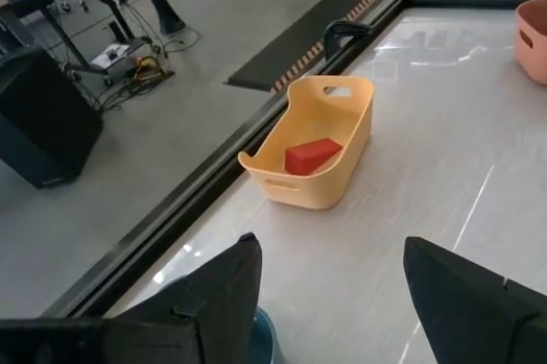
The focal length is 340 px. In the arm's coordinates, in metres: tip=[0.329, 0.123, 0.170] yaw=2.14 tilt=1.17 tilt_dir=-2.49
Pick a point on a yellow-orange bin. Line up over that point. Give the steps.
Yellow-orange bin: at (329, 187)
Where the gripper would land: below the picture
Offset right in the picture ≈ -0.011 m
Offset up in the picture ≈ 0.161 m
Picture right, in the arm's axes = (cos(yaw), sin(yaw)) = (cos(2.14), sin(2.14)) = (-0.539, 0.842)
Picture up, in the arm's axes = (-sin(yaw), cos(yaw)) = (-0.842, -0.539)
Move = offset right × picture right + offset up × picture up = -0.011 × (-0.539, 0.842) + 0.161 × (-0.842, -0.539) = (-0.130, -0.096) m
Target = tip + move = (0.329, 0.123) + (-0.130, -0.096) = (0.199, 0.027) m
Length of the move = √((-0.130)² + (-0.096)²) = 0.162 m
Lined up to begin with (within 0.02 m)? 0.162 ≥ 0.02, so no
